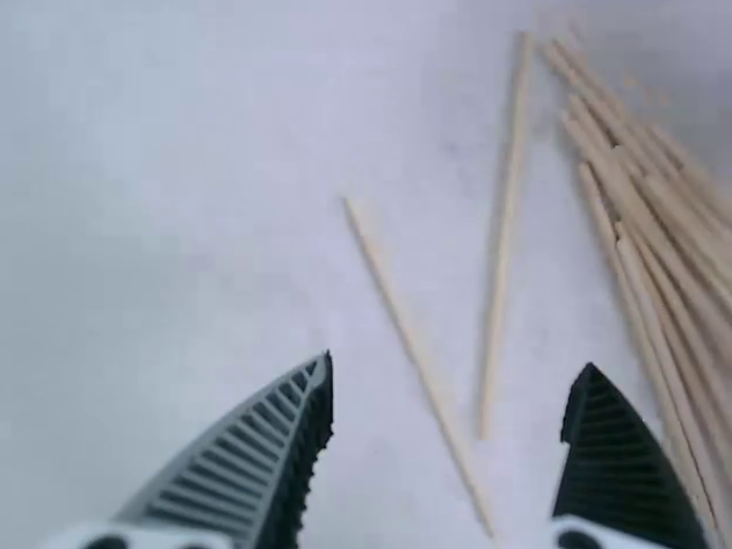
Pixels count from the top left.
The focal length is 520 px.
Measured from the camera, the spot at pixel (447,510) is 0.271 meters away.
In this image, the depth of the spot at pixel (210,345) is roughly 0.274 meters.
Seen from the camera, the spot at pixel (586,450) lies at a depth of 0.095 meters.
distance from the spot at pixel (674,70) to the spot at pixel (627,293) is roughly 0.101 meters
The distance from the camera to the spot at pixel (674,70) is 0.232 meters.
